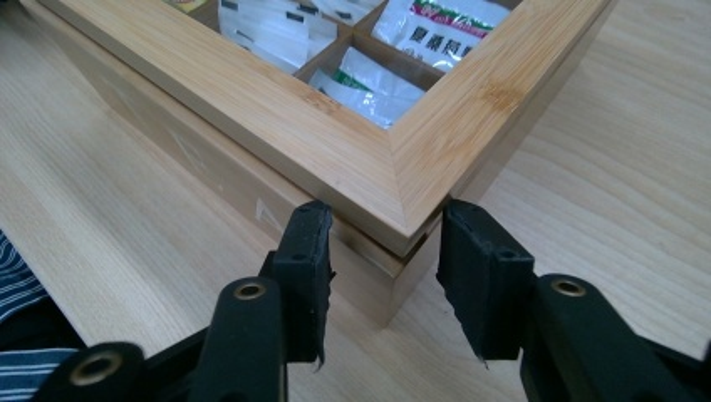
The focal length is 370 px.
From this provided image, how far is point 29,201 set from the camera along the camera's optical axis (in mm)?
208

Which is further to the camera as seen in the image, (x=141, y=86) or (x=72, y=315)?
(x=72, y=315)

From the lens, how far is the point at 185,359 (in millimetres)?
60

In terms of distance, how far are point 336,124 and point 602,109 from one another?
0.717ft

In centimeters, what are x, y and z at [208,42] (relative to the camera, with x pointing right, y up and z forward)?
(-4.6, 5.0, 11.5)

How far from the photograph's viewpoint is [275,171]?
10.5cm

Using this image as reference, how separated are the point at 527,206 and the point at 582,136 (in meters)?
0.066

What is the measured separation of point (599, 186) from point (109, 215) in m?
0.275

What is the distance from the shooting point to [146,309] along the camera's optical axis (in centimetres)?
17.6

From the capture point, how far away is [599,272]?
18.0 cm

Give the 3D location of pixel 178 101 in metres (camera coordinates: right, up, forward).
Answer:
(-0.062, 0.035, 0.128)

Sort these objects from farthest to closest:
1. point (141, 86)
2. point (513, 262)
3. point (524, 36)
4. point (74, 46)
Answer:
point (74, 46) > point (141, 86) > point (524, 36) > point (513, 262)

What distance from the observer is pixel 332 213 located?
0.096 meters

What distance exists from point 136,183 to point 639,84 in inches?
12.88

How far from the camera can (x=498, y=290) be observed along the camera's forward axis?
0.071 m

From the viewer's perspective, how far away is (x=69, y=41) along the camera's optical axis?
169mm

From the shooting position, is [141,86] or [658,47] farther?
[658,47]

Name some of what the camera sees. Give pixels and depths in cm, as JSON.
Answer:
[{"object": "packet", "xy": [436, 20], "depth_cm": 16.4}]
